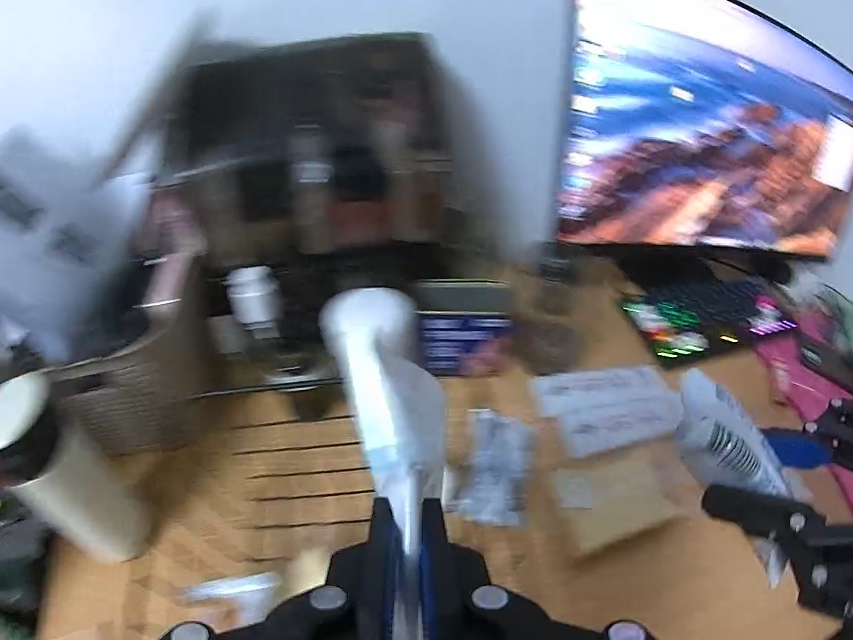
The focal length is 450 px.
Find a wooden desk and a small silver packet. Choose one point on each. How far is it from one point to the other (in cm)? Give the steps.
Wooden desk: at (660, 589), depth ≈ 28.5 cm
Small silver packet: at (495, 474), depth ≈ 34.1 cm
Gap in the image plane ≈ 16.1 cm
Depth gap = 34.1 − 28.5 = 5.6 cm
Straight-line distance = √(gap in the image plane² + depth gap²) = √(16.1² + 5.6²) = 17.0 cm
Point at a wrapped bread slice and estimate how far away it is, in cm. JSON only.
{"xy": [614, 508], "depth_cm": 32.0}
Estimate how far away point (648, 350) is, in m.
0.468
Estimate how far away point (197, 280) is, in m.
0.383
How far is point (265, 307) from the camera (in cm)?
37.1
